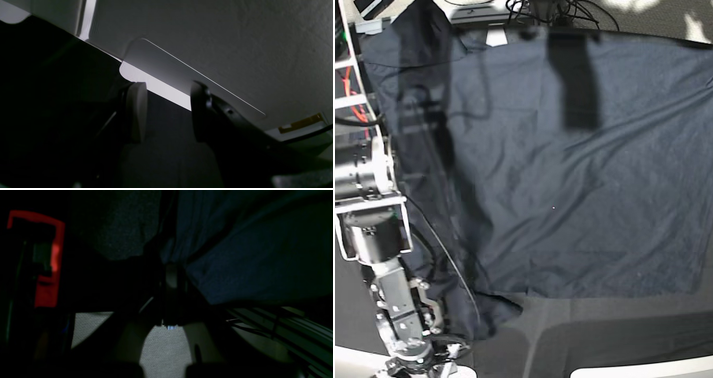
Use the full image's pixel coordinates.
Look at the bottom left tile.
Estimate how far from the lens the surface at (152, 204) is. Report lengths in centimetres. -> 11.9cm or so.
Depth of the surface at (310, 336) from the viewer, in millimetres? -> 211mm from the camera.
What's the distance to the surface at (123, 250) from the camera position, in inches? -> Depth: 4.8in.
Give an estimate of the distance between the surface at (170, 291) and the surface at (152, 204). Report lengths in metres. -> approx 0.078m
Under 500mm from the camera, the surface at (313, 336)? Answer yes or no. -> Yes
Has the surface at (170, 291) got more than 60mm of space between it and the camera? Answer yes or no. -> Yes
